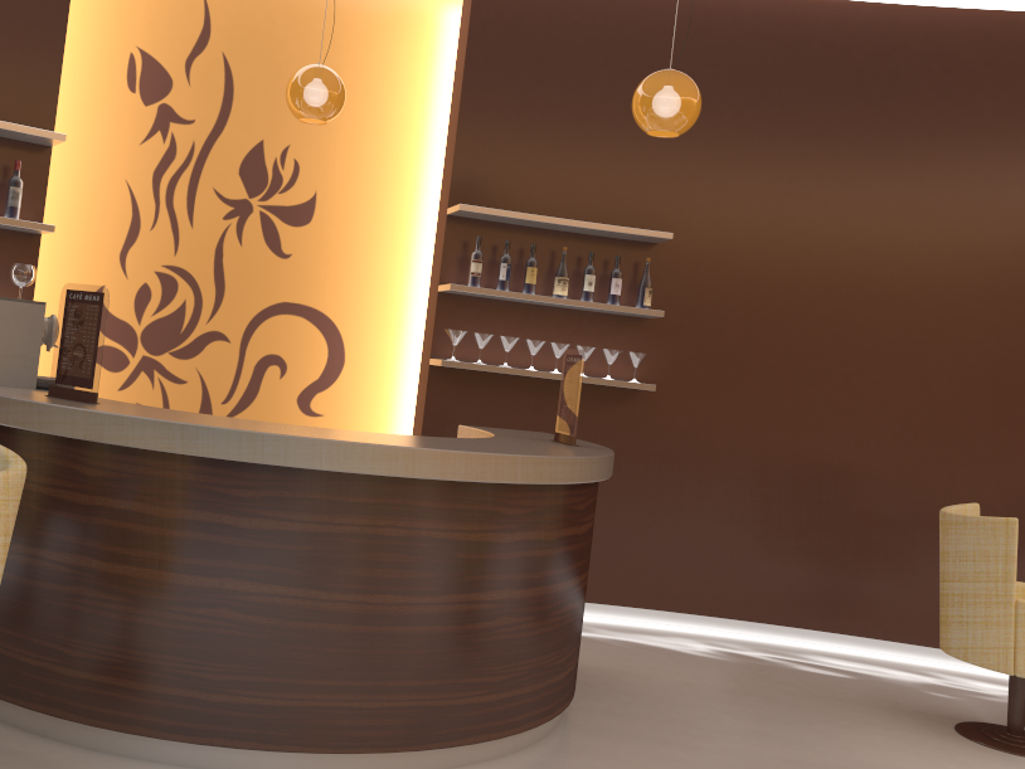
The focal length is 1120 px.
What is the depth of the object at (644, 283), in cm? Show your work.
Opposite edges: (648, 257), (643, 308)
True size ≈ 29.5 cm
Size in pixels = sqrt((648 - 643)^2 + (308 - 257)^2) = 51 px
Distance from the camera = focal length * true size / size in pixels = 1120 * 29.5 / 51 = 647.8 cm
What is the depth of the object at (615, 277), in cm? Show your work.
Opposite edges: (619, 255), (612, 305)
True size ≈ 29.1 cm
Size in pixels = sqrt((619 - 612)^2 + (305 - 255)^2) = 50 px
Distance from the camera = focal length * true size / size in pixels = 1120 * 29.1 / 50 = 651.8 cm
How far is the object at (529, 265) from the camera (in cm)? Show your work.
Opposite edges: (534, 244), (528, 294)
True size ≈ 28.5 cm
Size in pixels = sqrt((534 - 528)^2 + (294 - 244)^2) = 50 px
Distance from the camera = focal length * true size / size in pixels = 1120 * 28.5 / 50 = 638.4 cm
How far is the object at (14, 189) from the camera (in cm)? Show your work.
Opposite edges: (18, 160), (11, 218)
True size ≈ 28.4 cm
Size in pixels = sqrt((18 - 11)^2 + (218 - 160)^2) = 58 px
Distance from the camera = focal length * true size / size in pixels = 1120 * 28.4 / 58 = 548.4 cm
